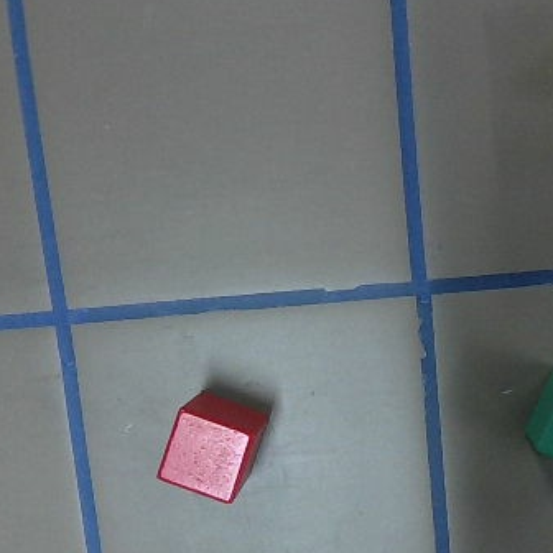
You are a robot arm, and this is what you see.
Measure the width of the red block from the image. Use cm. 5 centimetres
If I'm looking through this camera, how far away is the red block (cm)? 47 centimetres
